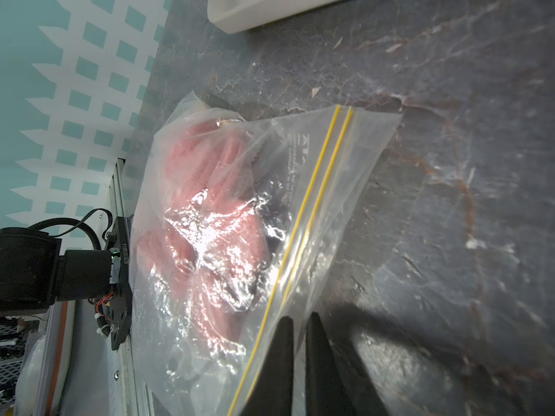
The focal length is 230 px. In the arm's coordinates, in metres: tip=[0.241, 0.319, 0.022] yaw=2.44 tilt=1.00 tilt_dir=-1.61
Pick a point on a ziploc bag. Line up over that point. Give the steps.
Ziploc bag: at (249, 192)
Where the gripper would land: (308, 331)
Gap right in the picture ≈ -0.030 m
Gap up in the picture ≈ 0.061 m
Picture right, in the arm's axes = (cos(yaw), sin(yaw)) = (cos(2.44), sin(2.44)) = (-0.764, 0.645)
Picture up, in the arm's axes = (-sin(yaw), cos(yaw)) = (-0.645, -0.764)
Move = gap right · picture right + gap up · picture up = -0.030 · (-0.764, 0.645) + 0.061 · (-0.645, -0.764) = (-0.016, -0.066) m
Goal = tip + move = (0.241, 0.319) + (-0.016, -0.066) = (0.225, 0.253) m
Length of the move = √((-0.016)² + (-0.066)²) = 0.068 m
Lined up before moving (within 0.02 m)? 0.068 ≥ 0.02, so no
